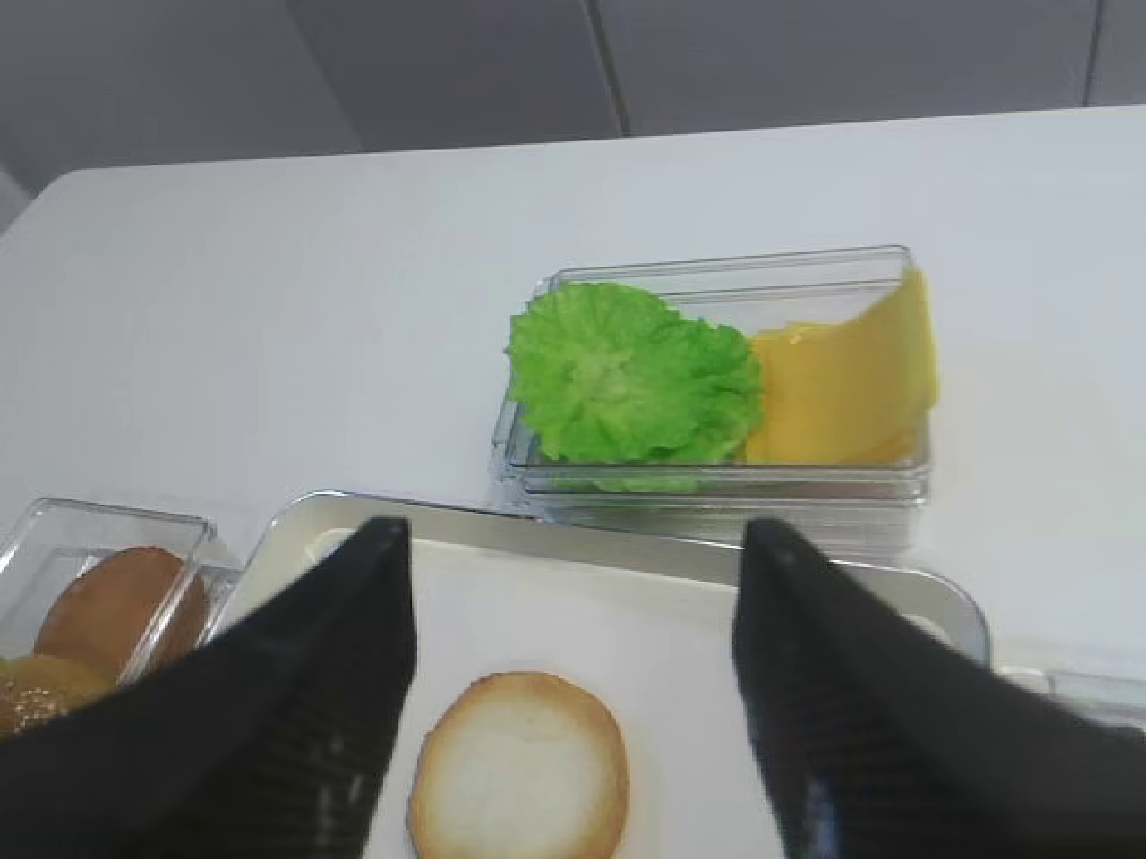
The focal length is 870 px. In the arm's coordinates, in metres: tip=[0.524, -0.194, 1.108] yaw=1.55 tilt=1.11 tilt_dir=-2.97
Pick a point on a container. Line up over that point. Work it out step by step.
Container: pixel (853, 509)
Spot straight below the gripper: below the picture
Gap right in the picture ≈ 0.040 m
Gap up in the picture ≈ 0.156 m
Picture right, in the arm's axes = (cos(yaw), sin(yaw)) = (cos(1.55), sin(1.55)) = (0.021, 1.000)
Picture up, in the arm's axes = (-sin(yaw), cos(yaw)) = (-1.000, 0.021)
Move = gap right · picture right + gap up · picture up = 0.040 · (0.021, 1.000) + 0.156 · (-1.000, 0.021) = (-0.155, 0.043) m
Goal = tip + move = (0.524, -0.194) + (-0.155, 0.043) = (0.369, -0.151) m
Length of the move = √((-0.155)² + 0.043²) = 0.161 m
Lined up already (within 0.02 m)? 0.161 ≥ 0.02, so no
